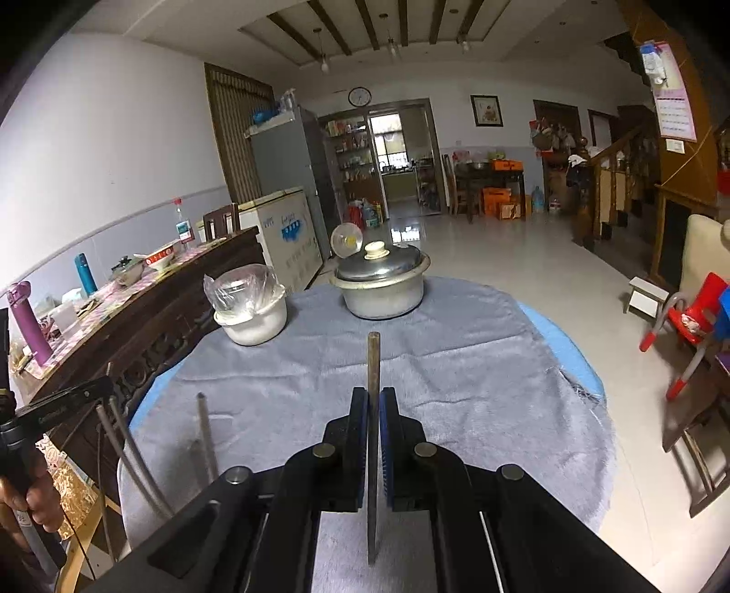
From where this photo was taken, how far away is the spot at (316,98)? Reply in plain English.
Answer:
Roughly 3.43 meters.
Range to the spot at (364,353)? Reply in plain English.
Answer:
Somewhere near 0.49 meters.
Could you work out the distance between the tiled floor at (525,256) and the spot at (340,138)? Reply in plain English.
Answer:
That's roughly 3.47 meters.
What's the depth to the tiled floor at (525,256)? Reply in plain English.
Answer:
Depth: 2.26 meters.
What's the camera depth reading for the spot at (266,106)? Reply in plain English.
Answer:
It's roughly 2.73 meters from the lens.
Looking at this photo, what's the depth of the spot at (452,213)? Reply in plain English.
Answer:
4.11 meters.
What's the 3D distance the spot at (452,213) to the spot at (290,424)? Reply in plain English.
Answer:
Approximately 4.41 meters.
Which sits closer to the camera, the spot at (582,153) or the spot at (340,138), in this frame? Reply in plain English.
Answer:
Going with the spot at (582,153).
